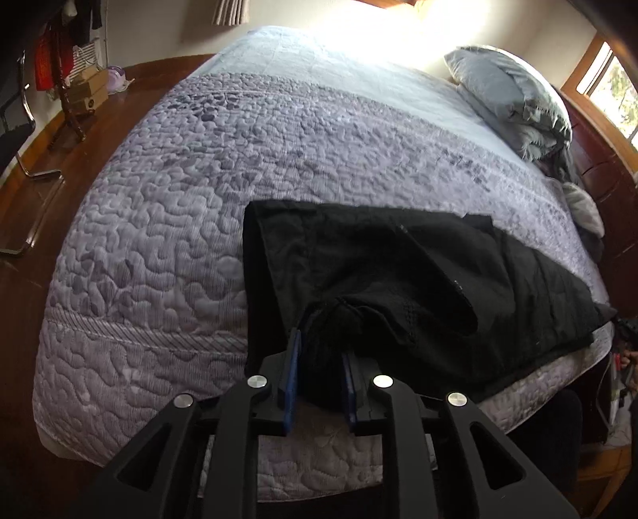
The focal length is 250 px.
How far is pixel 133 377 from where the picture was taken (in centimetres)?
14.9

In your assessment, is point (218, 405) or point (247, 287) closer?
point (218, 405)

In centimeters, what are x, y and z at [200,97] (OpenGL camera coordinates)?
(-23.5, 34.5, -35.2)

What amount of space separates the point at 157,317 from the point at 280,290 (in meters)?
0.121

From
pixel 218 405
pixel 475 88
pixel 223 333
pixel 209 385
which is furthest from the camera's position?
pixel 475 88

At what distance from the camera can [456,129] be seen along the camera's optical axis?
632mm

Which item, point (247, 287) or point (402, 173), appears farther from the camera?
point (402, 173)

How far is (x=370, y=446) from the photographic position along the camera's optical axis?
0.172 metres

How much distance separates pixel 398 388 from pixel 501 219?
52.6cm

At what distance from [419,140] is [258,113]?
35.8 centimetres

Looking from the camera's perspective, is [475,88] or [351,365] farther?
[475,88]

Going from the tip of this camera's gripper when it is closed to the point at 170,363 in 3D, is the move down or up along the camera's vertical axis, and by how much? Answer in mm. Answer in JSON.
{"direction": "down", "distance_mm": 42}

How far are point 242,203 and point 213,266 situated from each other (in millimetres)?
81

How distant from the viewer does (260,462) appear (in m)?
0.149

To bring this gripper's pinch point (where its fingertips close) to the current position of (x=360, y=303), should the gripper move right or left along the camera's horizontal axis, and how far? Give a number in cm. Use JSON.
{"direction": "right", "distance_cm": 2.0}

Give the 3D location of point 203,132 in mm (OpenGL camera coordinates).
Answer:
(-174, 210, -298)

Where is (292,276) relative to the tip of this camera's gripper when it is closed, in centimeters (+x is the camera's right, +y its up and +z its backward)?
(-1.8, 3.1, -3.4)

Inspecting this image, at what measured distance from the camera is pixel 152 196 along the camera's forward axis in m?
0.222

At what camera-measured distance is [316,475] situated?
15.2cm

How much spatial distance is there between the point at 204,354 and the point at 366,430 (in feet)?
0.528

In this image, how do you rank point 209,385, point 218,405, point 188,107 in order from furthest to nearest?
point 188,107
point 209,385
point 218,405

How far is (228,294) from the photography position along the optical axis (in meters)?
0.198

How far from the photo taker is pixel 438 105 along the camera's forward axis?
72.2 centimetres

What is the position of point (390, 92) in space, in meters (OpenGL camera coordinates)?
(0.245, 0.607, -0.641)

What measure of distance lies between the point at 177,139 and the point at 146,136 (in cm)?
6.5

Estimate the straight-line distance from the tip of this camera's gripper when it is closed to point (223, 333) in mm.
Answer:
100

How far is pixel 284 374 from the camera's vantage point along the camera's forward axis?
3.07 inches
